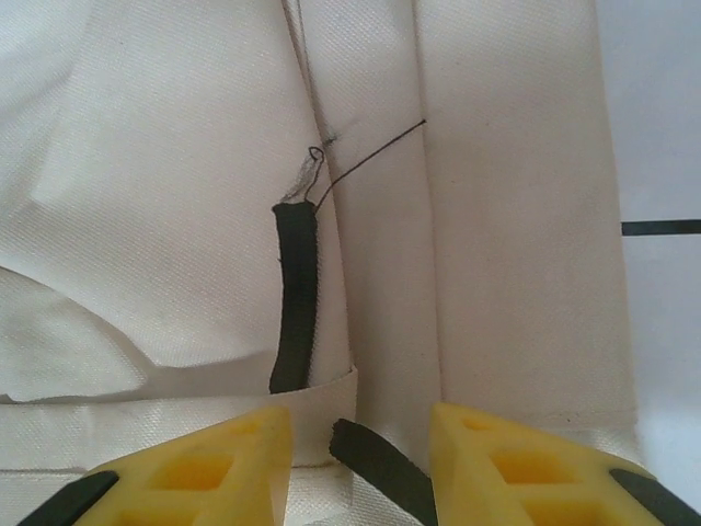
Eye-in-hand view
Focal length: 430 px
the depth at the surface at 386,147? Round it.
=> Approximately 12 cm
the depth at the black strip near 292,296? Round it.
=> Approximately 11 cm
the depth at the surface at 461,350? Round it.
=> Approximately 12 cm
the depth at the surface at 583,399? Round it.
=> Approximately 12 cm
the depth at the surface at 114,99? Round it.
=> Approximately 13 cm
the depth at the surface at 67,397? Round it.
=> Approximately 13 cm
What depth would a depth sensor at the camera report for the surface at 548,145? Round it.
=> Approximately 12 cm
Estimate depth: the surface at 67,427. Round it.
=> Approximately 13 cm
